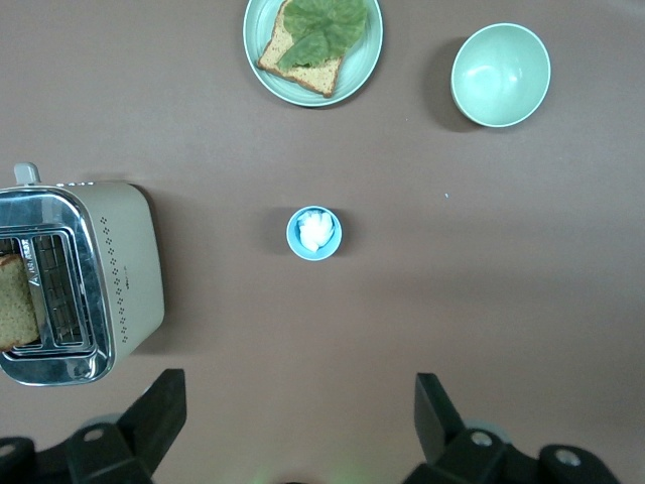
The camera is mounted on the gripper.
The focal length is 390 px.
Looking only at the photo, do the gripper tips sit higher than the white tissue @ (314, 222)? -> No.
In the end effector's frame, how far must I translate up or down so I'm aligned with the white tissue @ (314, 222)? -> The up/down move of the end effector in its own frame that lines it up with the white tissue @ (314, 222) is 6.1 cm up.
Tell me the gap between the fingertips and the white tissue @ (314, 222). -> The fingertips are 43.0 cm from the white tissue @ (314, 222).
